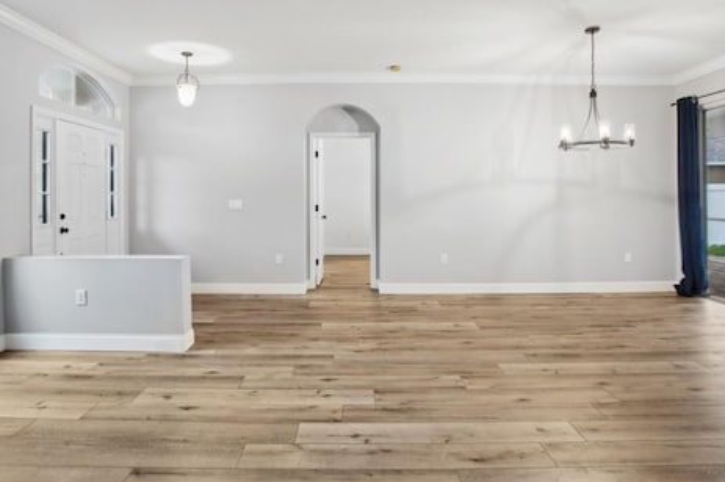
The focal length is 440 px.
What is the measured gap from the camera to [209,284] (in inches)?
220

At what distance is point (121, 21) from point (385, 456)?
3.93 m

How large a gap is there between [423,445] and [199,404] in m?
1.35

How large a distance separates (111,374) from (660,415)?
3493 mm

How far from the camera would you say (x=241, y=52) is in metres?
4.45

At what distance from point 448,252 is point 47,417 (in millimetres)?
4338

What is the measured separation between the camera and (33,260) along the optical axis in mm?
3548

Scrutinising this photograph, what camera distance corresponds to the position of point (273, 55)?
15.0ft

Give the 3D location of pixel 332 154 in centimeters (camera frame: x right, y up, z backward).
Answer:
(-65, 189, -926)

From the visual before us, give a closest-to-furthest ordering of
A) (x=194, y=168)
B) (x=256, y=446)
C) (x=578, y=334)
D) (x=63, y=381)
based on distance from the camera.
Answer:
(x=256, y=446) < (x=63, y=381) < (x=578, y=334) < (x=194, y=168)

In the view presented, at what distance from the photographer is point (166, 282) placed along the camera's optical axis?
11.7 feet

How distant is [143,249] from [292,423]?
157 inches

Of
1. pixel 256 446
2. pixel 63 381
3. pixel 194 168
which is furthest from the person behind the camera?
pixel 194 168

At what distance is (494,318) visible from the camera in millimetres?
4610

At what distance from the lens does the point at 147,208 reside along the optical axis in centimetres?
551

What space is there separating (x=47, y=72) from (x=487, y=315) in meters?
4.95

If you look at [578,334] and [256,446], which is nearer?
[256,446]

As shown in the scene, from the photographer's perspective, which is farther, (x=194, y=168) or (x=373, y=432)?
(x=194, y=168)

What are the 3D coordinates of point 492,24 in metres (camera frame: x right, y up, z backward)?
(1.14, 1.92, -3.75)

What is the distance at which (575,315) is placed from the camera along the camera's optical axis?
4.72 metres

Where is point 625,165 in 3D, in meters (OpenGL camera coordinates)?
(3.38, 1.00, -5.68)

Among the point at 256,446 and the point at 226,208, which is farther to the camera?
the point at 226,208

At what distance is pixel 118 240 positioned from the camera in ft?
17.3
